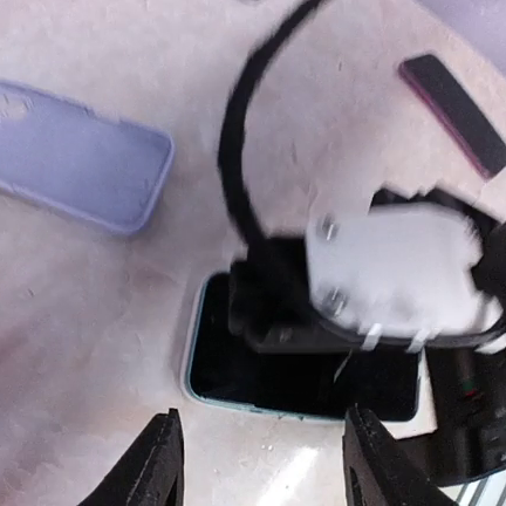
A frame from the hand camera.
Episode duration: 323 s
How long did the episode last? The episode lasted 323 s.
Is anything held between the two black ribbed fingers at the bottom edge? No, the gap between the fingers looks empty.
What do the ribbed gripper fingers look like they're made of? Black plastic or rubber
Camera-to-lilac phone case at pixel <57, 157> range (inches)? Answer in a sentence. The distance between the lens and the lilac phone case at pixel <57, 157> is 9.4 inches.
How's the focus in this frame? It's soft overall, with the black and white device in the foreground clearly blurred.
